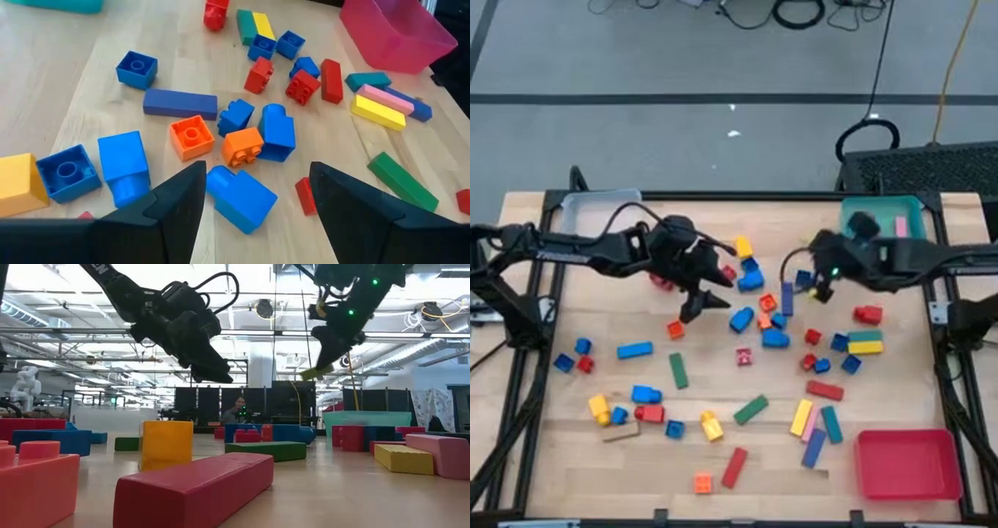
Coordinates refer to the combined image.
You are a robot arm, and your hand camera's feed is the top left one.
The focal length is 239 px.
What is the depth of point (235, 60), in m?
0.327
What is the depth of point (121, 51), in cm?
28.6
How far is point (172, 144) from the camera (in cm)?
23.1
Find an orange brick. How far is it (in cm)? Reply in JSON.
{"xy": [242, 145], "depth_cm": 21.5}
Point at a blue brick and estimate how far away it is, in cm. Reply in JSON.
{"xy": [241, 197], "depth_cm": 18.9}
